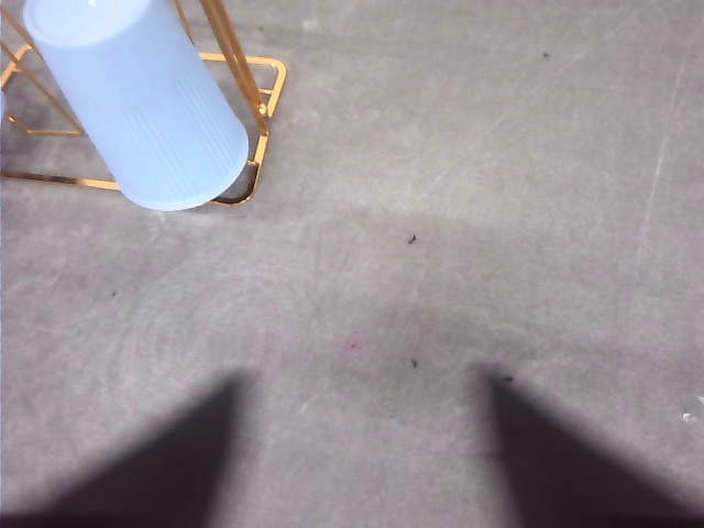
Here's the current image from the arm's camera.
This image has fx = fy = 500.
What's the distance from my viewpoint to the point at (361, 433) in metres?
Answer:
Depth: 0.275 m.
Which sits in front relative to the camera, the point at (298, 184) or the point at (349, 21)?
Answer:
The nearer one is the point at (298, 184).
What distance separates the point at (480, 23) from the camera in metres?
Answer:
Depth: 0.390 m.
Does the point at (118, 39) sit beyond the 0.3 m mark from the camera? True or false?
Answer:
false
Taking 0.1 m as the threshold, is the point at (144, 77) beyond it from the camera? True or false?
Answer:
true
